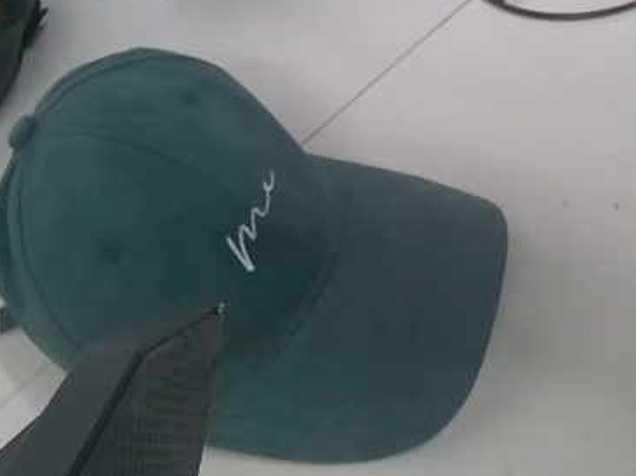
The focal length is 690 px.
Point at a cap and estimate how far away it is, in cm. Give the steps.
Position in the image: (207, 249)
Edges: (11, 154), (473, 384)
Size in the image = √((473 − 11)² + (384 − 154)²) = 516 px
True size ≈ 22.5 cm
Depth = focal length × true size ÷ size in the image = 690 × 22.5 ÷ 516 = 30.1 cm
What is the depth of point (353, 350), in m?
0.295
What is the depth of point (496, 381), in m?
0.304
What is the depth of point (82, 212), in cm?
27.2
